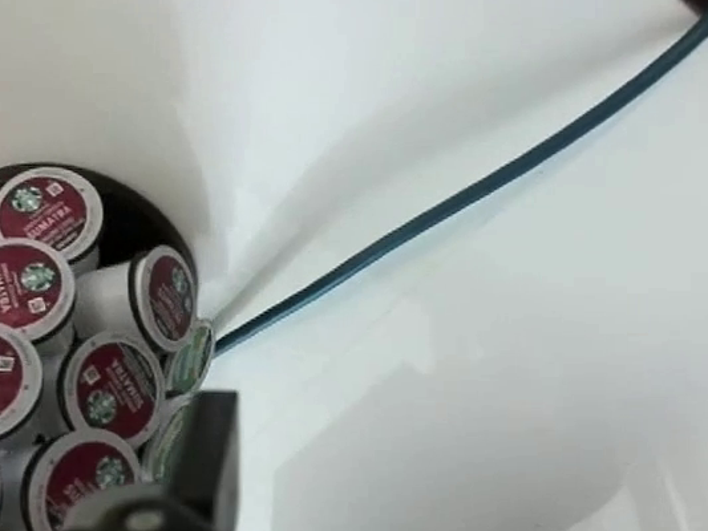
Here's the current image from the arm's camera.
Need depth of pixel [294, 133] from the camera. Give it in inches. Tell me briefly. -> Pixel [294, 133] sits 19.3 inches from the camera.
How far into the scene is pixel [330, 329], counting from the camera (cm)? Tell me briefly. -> Measured from the camera, pixel [330, 329] is 56.6 centimeters away.
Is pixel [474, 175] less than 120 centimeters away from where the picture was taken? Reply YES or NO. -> YES.
